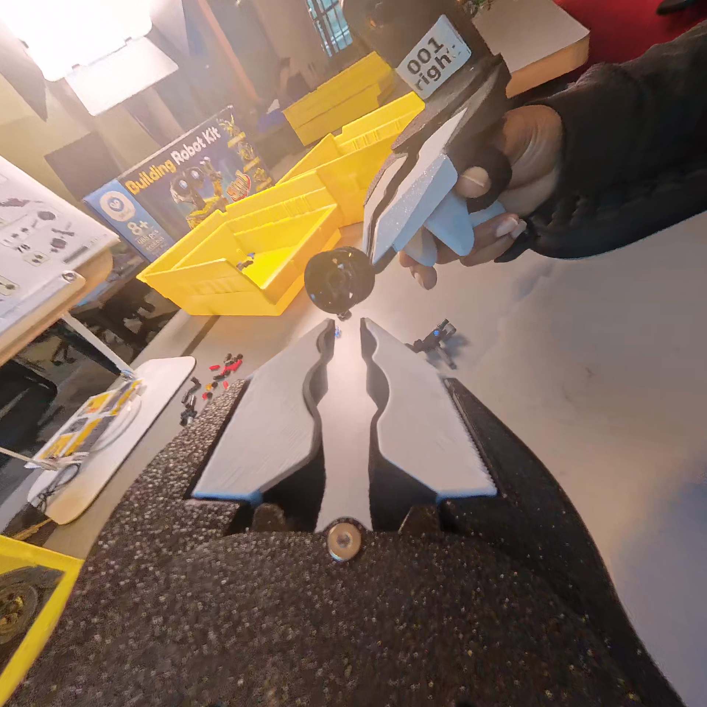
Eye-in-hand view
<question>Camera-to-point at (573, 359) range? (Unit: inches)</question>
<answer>7.6 inches.</answer>
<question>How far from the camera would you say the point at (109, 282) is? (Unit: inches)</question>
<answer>58.2 inches.</answer>
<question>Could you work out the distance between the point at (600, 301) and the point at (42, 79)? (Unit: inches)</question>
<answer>32.0 inches.</answer>
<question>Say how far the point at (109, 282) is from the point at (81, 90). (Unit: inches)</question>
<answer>49.0 inches.</answer>
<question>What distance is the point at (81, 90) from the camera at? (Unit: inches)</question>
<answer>19.6 inches.</answer>
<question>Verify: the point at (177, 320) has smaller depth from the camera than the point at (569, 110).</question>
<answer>No.</answer>
